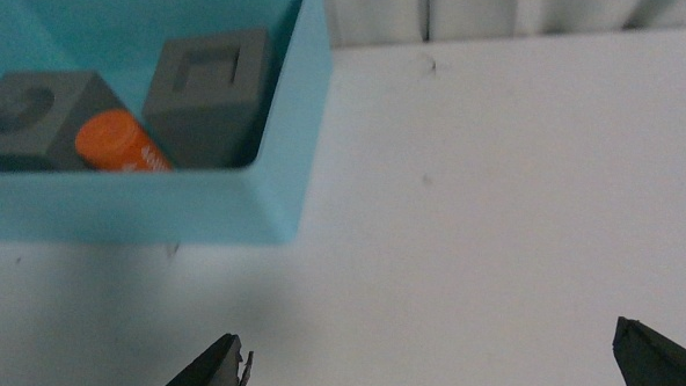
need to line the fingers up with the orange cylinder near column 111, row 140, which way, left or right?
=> left
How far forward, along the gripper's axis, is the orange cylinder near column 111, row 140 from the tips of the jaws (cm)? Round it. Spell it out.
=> twenty-six centimetres
